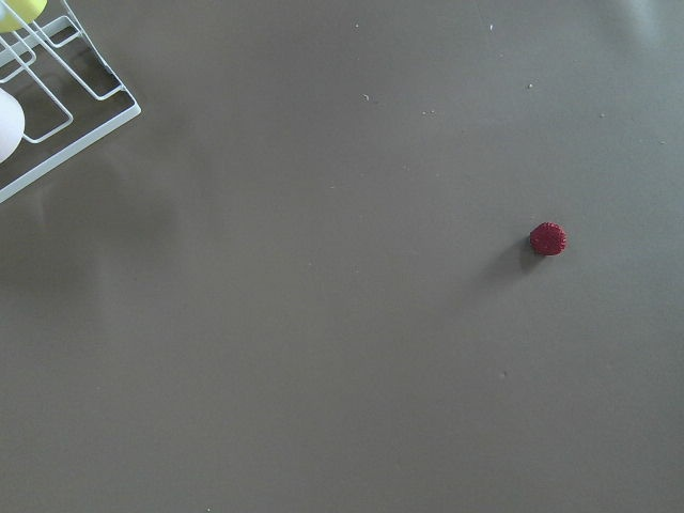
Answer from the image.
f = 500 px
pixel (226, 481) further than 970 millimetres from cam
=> no
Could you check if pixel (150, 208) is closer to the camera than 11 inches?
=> no
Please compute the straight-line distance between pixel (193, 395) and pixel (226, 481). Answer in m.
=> That's roughly 0.075 metres.
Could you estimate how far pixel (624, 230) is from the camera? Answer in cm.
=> About 49.0 centimetres.
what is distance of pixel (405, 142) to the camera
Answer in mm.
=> About 500 millimetres.
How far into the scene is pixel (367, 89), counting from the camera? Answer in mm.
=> It's about 513 millimetres away.
